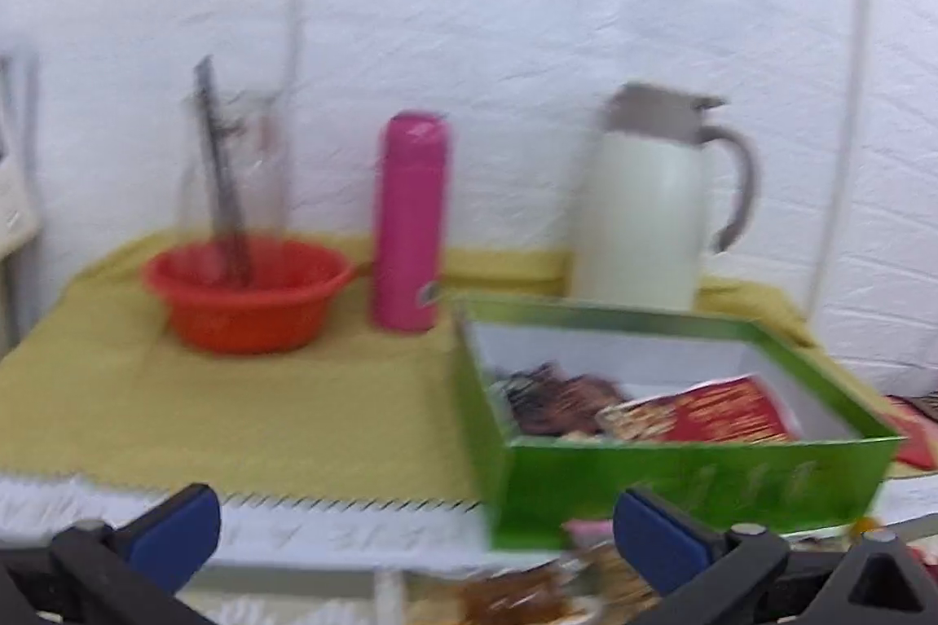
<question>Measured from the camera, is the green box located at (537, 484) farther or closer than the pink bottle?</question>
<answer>Closer.</answer>
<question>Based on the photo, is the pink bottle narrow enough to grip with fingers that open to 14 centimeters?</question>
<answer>Yes.</answer>
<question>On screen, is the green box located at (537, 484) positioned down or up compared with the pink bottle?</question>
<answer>Down.</answer>
